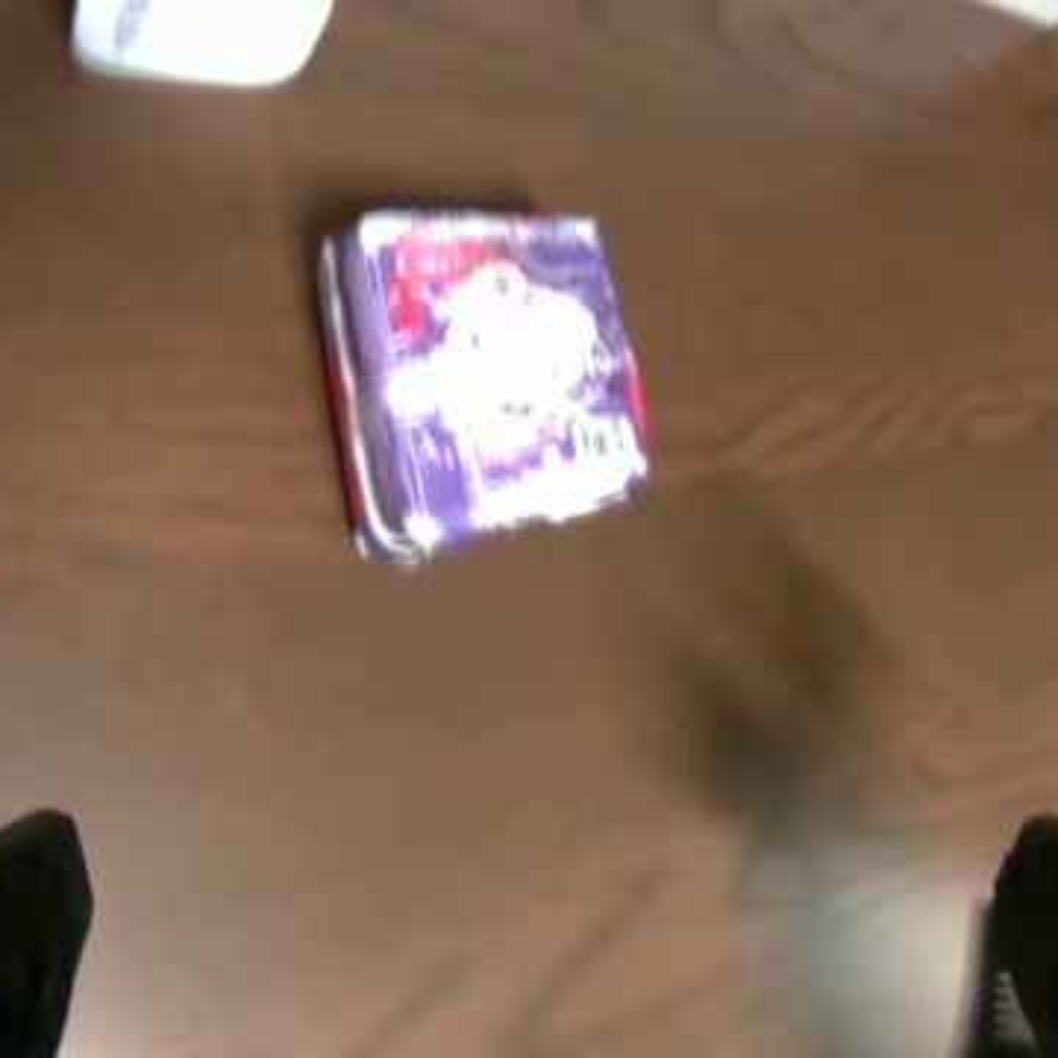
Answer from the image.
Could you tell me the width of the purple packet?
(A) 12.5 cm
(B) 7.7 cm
A

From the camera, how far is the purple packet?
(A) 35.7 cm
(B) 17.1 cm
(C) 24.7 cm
A

